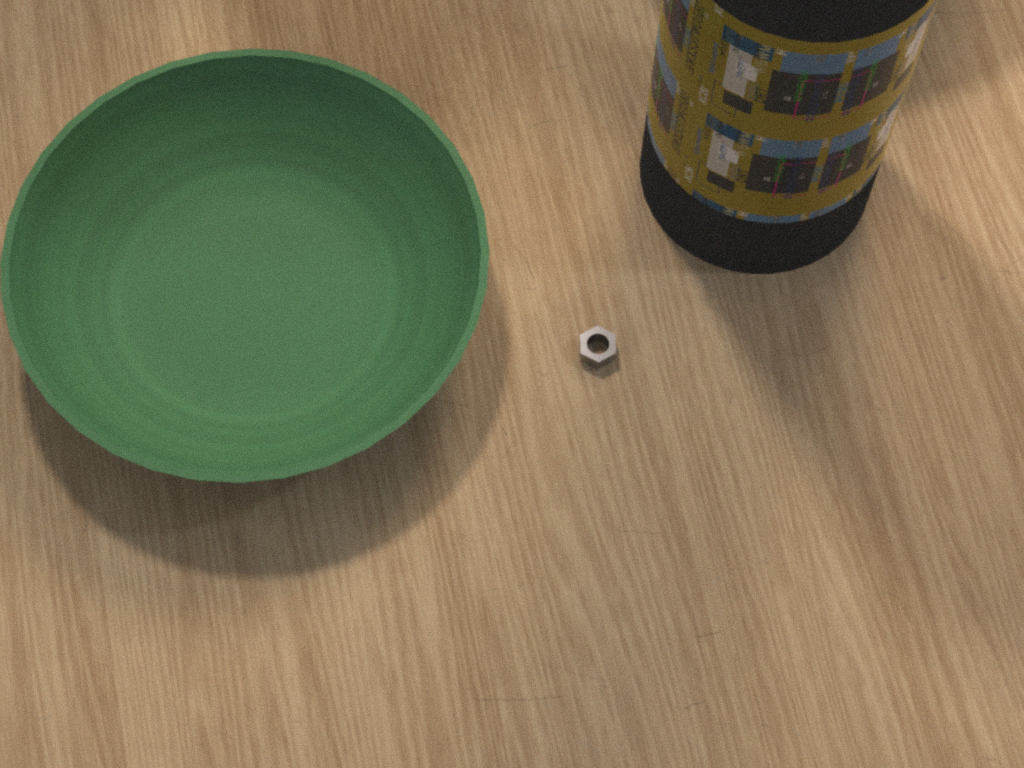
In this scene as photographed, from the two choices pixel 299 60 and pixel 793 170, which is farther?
pixel 299 60

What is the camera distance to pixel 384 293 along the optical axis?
76.1cm

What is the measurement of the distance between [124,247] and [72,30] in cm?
10.3

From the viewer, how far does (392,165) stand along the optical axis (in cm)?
76.8

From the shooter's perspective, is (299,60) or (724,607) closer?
(724,607)

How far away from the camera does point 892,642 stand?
2.343 ft

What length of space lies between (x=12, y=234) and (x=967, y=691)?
369 mm

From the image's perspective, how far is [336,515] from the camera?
730 mm

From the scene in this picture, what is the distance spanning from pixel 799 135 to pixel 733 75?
0.04 meters

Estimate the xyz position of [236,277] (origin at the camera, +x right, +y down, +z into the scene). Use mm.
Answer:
(-102, -39, 763)

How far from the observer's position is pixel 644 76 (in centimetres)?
80.6

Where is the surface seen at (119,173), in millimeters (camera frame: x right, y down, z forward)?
(-145, -78, 766)

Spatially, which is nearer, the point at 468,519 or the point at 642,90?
the point at 468,519

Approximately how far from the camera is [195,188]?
776 mm

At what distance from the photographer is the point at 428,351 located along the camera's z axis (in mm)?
734

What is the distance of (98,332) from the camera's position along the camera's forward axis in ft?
2.45

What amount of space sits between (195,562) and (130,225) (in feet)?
0.43

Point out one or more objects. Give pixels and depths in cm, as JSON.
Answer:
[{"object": "nut", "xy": [597, 337], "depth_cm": 75.6}]
